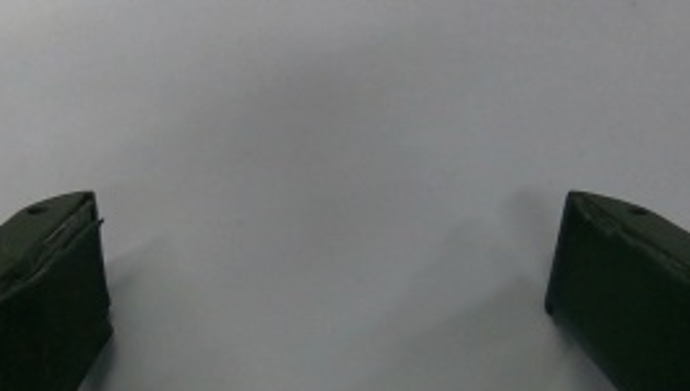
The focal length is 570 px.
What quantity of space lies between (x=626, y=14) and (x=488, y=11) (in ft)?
0.113

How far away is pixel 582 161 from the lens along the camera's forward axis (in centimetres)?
12.6

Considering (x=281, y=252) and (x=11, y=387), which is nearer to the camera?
(x=11, y=387)

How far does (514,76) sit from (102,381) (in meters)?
0.111

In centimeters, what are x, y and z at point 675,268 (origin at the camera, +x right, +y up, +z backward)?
(4.2, -1.0, -7.6)

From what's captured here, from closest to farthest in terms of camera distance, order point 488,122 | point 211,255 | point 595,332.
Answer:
point 595,332
point 211,255
point 488,122

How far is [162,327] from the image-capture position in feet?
0.333

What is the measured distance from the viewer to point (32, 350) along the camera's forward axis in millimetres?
66

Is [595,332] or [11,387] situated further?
[595,332]

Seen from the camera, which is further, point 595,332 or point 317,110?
point 317,110

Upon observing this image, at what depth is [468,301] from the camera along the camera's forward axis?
0.359 feet

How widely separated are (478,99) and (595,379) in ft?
0.209

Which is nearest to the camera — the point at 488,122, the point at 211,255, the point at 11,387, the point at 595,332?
the point at 11,387

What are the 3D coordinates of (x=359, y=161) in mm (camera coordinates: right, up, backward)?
(3, 7, -122)

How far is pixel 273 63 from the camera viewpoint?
0.133 m

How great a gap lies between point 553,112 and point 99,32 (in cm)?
10.8

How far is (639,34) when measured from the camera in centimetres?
14.6

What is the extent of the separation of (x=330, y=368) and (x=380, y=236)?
28 mm

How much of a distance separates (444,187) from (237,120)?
47 millimetres

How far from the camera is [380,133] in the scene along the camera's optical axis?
12.6 cm

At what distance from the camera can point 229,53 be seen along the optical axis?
0.438 feet

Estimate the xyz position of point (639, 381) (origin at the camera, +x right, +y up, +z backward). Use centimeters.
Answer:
(4.1, -2.6, -8.1)

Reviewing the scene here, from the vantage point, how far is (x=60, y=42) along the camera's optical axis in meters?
0.131
